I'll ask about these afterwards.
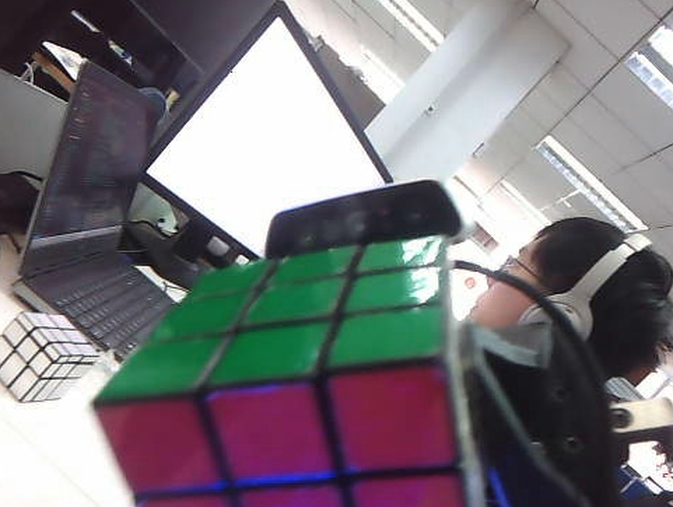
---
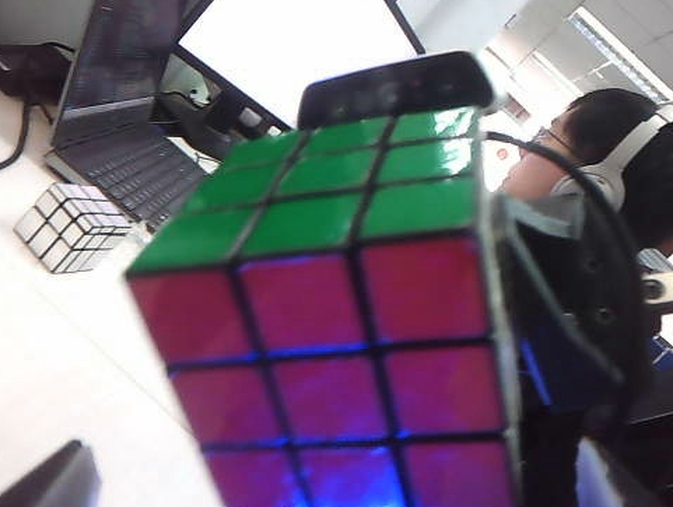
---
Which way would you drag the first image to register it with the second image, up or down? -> up
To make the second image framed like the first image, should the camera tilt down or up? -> up
